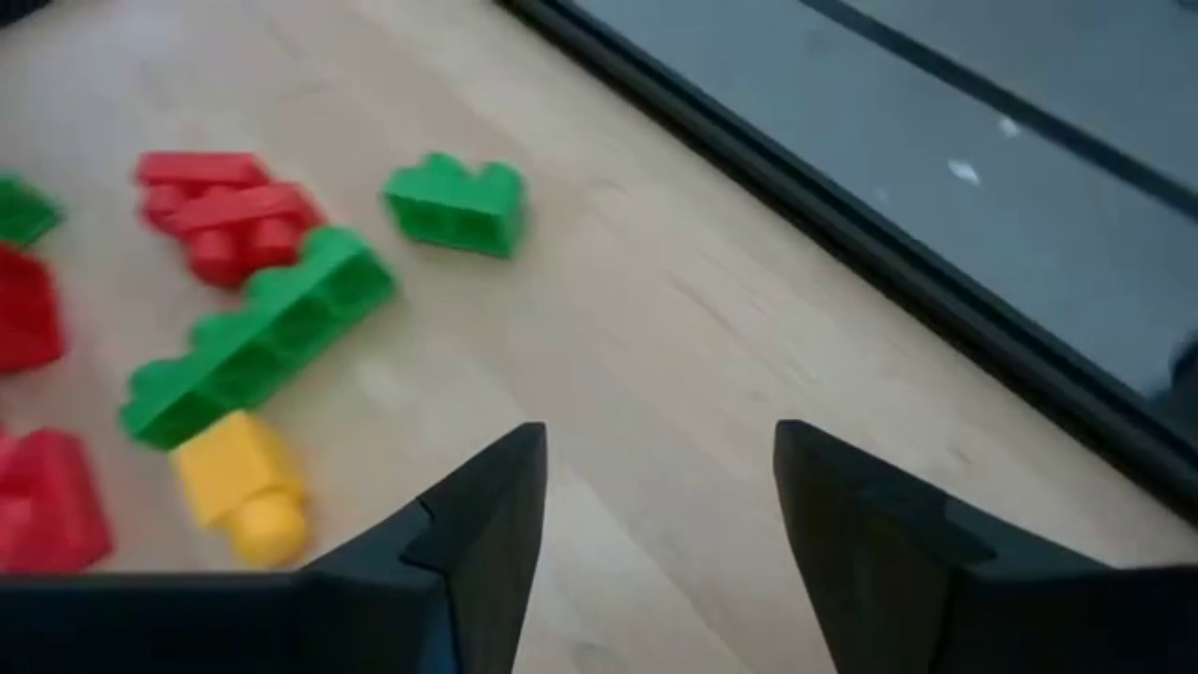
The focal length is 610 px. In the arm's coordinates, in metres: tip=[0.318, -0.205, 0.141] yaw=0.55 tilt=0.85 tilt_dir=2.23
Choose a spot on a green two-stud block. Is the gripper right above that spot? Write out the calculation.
Green two-stud block: at (455, 206)
Going straight down, the gripper lands at: (674, 559)
Error right in the picture ≈ -0.092 m
Error up in the picture ≈ 0.150 m
Picture right, in the arm's axes = (cos(yaw), sin(yaw)) = (cos(0.55), sin(0.55)) = (0.853, 0.523)
Picture up, in the arm's axes = (-sin(yaw), cos(yaw)) = (-0.523, 0.853)
Move = error right × picture right + error up × picture up = -0.092 × (0.853, 0.523) + 0.150 × (-0.523, 0.853) = (-0.157, 0.080) m
New position = tip + move = (0.318, -0.205) + (-0.157, 0.080) = (0.161, -0.125) m
Length of the move = √((-0.157)² + 0.080²) = 0.176 m
Lined up (within 0.02 m)? 0.176 ≥ 0.02, so no
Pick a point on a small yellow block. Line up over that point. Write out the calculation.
Small yellow block: at (244, 483)
Going straight down, the gripper lands at: (674, 559)
Error right in the picture ≈ -0.164 m
Error up in the picture ≈ 0.024 m
Picture right, in the arm's axes = (cos(yaw), sin(yaw)) = (cos(0.55), sin(0.55)) = (0.853, 0.523)
Picture up, in the arm's axes = (-sin(yaw), cos(yaw)) = (-0.523, 0.853)
Move = error right × picture right + error up × picture up = -0.164 × (0.853, 0.523) + 0.024 × (-0.523, 0.853) = (-0.152, -0.065) m
New position = tip + move = (0.318, -0.205) + (-0.152, -0.065) = (0.166, -0.270) m
Length of the move = √((-0.152)² + (-0.065)²) = 0.165 m
Lined up before the move (within 0.02 m)? 0.165 ≥ 0.02, so no
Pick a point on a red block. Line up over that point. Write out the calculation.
Red block: at (30, 334)
Going straight down, the gripper lands at: (674, 559)
Error right in the picture ≈ -0.302 m
Error up in the picture ≈ 0.102 m
Picture right, in the arm's axes = (cos(yaw), sin(yaw)) = (cos(0.55), sin(0.55)) = (0.853, 0.523)
Picture up, in the arm's axes = (-sin(yaw), cos(yaw)) = (-0.523, 0.853)
Move = error right × picture right + error up × picture up = -0.302 × (0.853, 0.523) + 0.102 × (-0.523, 0.853) = (-0.311, -0.071) m
New position = tip + move = (0.318, -0.205) + (-0.311, -0.071) = (0.007, -0.276) m
Length of the move = √((-0.311)² + (-0.071)²) = 0.319 m
Lined up before the move (within 0.02 m)? 0.319 ≥ 0.02, so no
